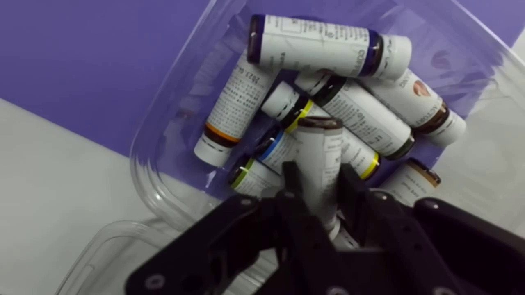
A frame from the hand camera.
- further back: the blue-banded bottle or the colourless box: The colourless box
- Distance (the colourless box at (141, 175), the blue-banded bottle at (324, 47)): 15 centimeters
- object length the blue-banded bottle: 8 centimeters
